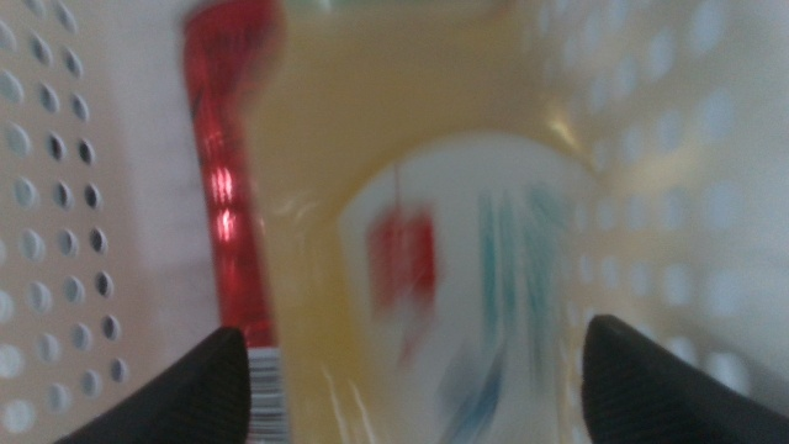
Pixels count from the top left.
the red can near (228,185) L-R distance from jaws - Left: 2.7 inches.
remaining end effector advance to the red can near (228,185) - 4.3 inches.
